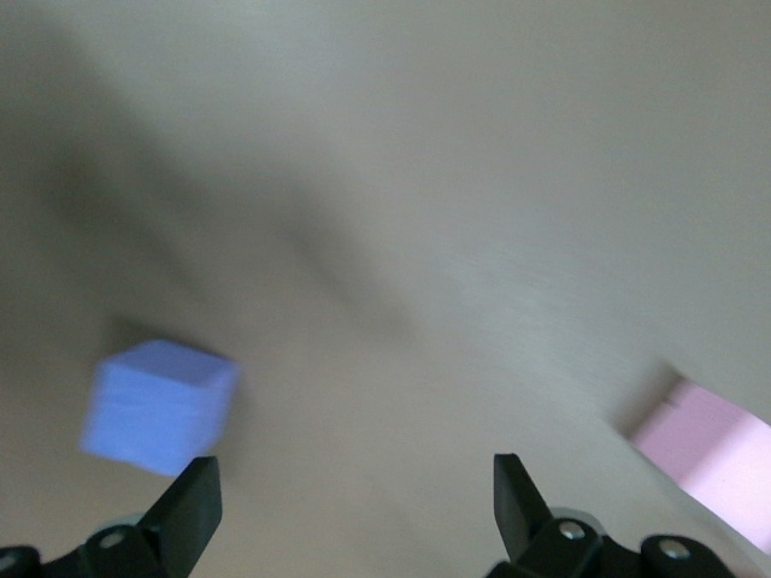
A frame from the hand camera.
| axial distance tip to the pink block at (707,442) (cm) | 10 |
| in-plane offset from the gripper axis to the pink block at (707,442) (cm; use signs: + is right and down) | (20, 4) |
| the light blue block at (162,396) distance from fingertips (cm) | 16 |
